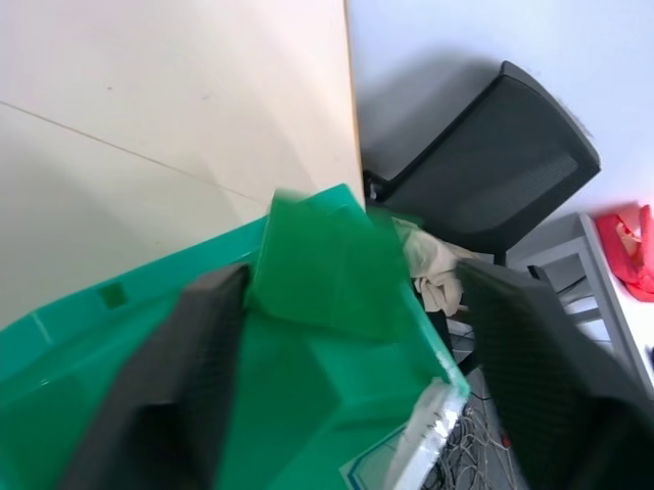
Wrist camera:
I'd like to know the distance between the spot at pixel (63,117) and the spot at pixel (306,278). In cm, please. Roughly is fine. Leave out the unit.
23

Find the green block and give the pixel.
(333,266)

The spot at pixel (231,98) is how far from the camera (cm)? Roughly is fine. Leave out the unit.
35

